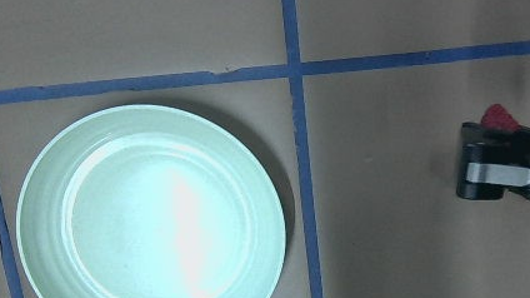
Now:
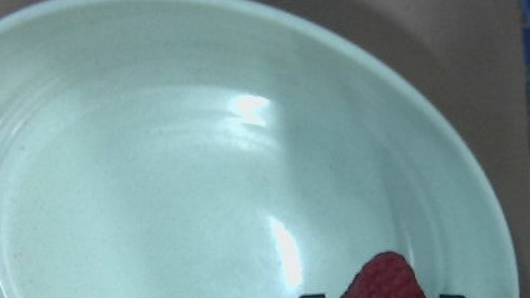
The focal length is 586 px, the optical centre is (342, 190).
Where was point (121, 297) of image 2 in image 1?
[118, 236]
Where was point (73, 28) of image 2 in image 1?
[123, 118]
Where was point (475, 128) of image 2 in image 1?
[277, 170]
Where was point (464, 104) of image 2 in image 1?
[272, 160]
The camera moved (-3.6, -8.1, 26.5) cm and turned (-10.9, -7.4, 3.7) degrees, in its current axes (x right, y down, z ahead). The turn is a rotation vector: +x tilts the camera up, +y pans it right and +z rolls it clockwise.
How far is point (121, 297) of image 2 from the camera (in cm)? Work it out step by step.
In image 1: (118, 236)
Lens distortion: small
Without the rotation = (118, 236) rotated by (10.9, 7.4, -3.7) degrees = (201, 136)
Parallax in y = 136 − 297 = -161 px
Pixels from centre = 136 − 190 = -54 px
Depth = (focal length × move down − pixels from centre × move ahead) ÷ parallax = (586 × (-8.1) − (-54) × 26.5) ÷ (-161) = (-4746.6 − (-1431)) ÷ (-161) = -3315.6 ÷ (-161) = 20.6 cm
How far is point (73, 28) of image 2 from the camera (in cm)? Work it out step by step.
In image 1: (123, 118)
Lens distortion: small
Without the rotation = (123, 118) rotated by (10.9, 7.4, -3.7) degrees = (191, 18)
Parallax in x = 191 − 73 = 118 px
Pixels from centre = 191 − 342 = -151 px
Depth = (focal length × move right − pixels from centre × move ahead) ÷ parallax = (586 × (-3.6) − (-151) × 26.5) ÷ 118 = (-2109.6 − (-4001.5)) ÷ 118 = 1891.9 ÷ 118 = 16.0 cm
